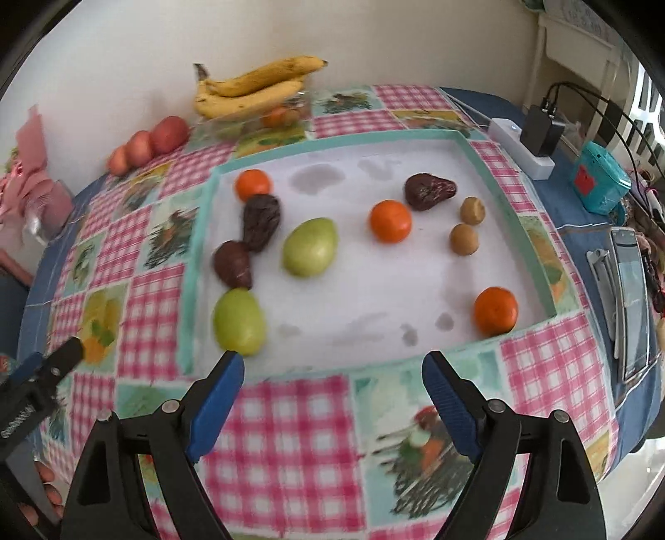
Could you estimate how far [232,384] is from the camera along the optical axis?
95mm

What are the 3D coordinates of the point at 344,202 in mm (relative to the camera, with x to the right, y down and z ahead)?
(13, -81, 241)

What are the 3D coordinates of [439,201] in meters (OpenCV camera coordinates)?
(0.101, -0.078, 0.215)

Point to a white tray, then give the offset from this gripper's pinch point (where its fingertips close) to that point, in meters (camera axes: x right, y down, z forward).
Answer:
(374, 291), offset (0.033, -0.032, 0.070)

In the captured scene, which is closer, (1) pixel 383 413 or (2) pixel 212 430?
(2) pixel 212 430

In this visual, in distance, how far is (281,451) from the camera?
0.154 meters

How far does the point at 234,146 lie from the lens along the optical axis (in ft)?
1.086

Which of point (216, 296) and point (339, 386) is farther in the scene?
point (216, 296)

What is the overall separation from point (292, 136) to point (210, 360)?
1.002ft

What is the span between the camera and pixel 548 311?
0.494ft

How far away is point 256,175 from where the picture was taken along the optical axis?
235 mm

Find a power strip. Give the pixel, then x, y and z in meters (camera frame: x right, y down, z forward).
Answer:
(536, 165), at (0.272, -0.159, 0.229)

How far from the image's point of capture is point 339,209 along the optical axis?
0.238m

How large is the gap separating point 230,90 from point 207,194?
0.220 m

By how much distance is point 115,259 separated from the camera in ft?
0.890

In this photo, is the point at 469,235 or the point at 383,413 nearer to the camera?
the point at 383,413

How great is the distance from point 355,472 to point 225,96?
50.4 centimetres

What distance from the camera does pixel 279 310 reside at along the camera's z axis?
202 millimetres

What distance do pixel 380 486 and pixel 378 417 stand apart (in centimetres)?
5.4
